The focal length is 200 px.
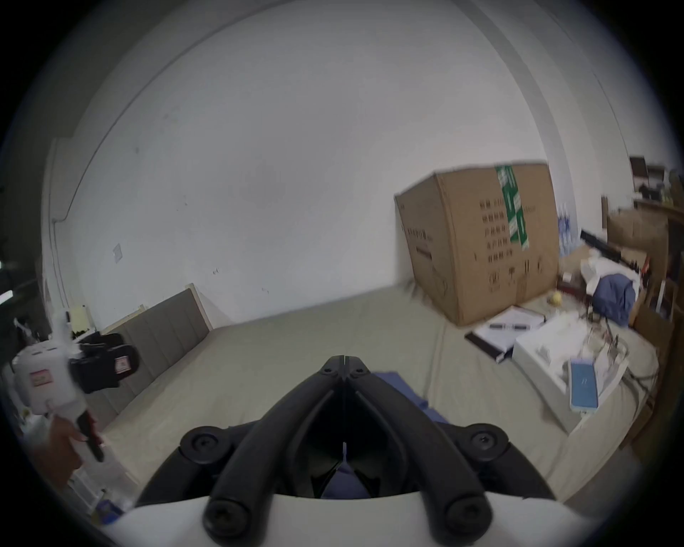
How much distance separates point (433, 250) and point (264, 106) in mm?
1316

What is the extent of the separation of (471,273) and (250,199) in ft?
3.962

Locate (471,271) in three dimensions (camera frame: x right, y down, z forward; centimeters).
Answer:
(40.1, -0.7, 54.5)

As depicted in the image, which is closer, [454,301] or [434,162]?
[454,301]

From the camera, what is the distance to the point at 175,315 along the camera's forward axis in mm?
1014

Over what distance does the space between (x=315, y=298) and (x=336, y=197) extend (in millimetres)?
621

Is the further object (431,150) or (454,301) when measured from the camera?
(431,150)

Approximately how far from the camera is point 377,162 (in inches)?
40.53

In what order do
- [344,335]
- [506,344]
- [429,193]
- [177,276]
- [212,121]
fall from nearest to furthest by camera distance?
1. [506,344]
2. [429,193]
3. [344,335]
4. [212,121]
5. [177,276]

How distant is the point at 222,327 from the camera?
1.312 meters

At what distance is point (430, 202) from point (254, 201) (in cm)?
99.6

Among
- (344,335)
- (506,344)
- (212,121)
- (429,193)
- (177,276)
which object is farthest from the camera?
(177,276)

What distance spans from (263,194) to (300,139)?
0.399 m

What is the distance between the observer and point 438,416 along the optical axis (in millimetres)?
329

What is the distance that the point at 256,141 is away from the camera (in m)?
1.015

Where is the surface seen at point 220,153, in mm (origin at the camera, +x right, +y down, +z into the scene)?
(-802, -801, 1035)

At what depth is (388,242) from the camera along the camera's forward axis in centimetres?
114.6

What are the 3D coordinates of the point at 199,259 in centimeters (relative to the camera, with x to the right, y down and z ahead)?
(-101.9, -10.7, 122.5)

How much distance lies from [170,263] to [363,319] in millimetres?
1546

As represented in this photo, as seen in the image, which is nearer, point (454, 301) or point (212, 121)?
point (454, 301)

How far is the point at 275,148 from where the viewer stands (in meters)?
1.027

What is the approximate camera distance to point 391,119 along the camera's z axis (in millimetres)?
948

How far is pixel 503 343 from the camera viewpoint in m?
0.418
